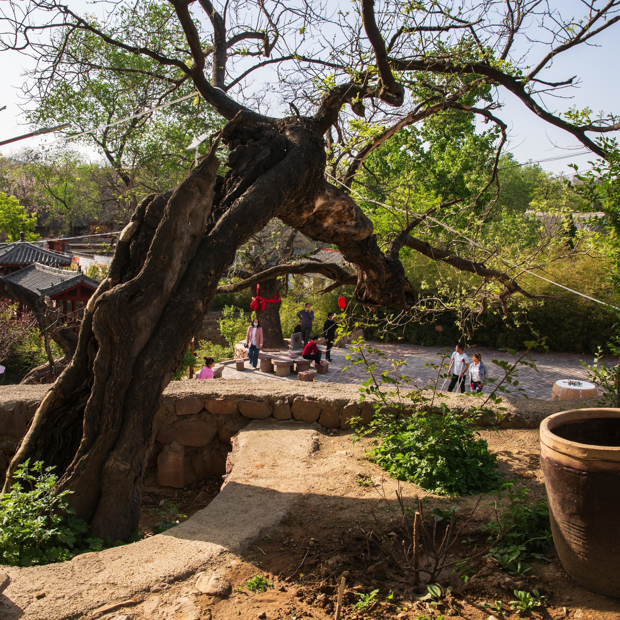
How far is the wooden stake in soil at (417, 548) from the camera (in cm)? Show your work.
Edge pixels: (416, 511), (415, 586)
Physical size ≈ 38.8 cm
Size in the image = sqrt((416 - 415)^2 + (586 - 511)^2) = 75 px
Focal length ≈ 550 px
Distance = focal length * physical size / size in the image = 550 * 38.8 / 75 = 284.5 cm
